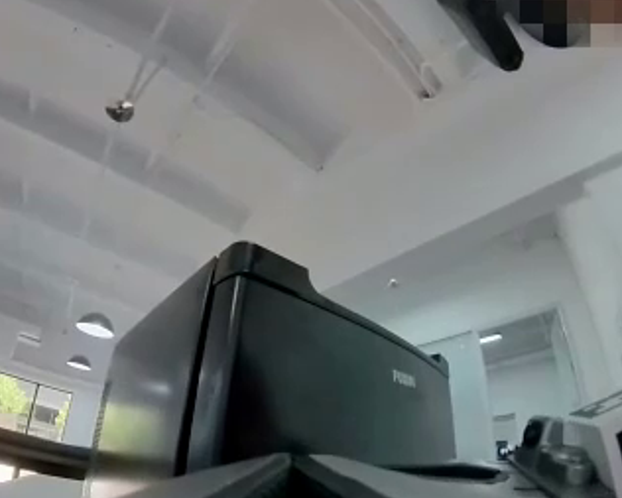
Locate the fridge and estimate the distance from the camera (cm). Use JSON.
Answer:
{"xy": [296, 374], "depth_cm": 19.3}

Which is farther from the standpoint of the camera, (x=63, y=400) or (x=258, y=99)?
(x=63, y=400)

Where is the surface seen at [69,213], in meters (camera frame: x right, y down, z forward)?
(-3.448, -0.671, 3.627)

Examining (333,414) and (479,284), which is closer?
(333,414)

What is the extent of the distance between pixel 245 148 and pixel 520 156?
8.345 feet

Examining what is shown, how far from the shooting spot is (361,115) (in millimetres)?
2748

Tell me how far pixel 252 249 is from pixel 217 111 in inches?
107.46

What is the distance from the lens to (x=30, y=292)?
4806mm

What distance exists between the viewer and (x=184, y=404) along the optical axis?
164mm

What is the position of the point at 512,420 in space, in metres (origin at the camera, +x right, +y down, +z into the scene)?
(4.426, 3.425, 5.011)

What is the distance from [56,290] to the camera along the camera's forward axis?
4813 millimetres

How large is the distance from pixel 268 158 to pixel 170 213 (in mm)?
1602

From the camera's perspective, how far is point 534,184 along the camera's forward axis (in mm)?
1349

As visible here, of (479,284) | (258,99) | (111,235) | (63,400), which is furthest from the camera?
(63,400)

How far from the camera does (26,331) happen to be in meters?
4.790

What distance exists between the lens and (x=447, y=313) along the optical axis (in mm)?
3587

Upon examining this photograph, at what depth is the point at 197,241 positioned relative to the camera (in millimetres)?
4293

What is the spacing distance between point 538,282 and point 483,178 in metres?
2.176
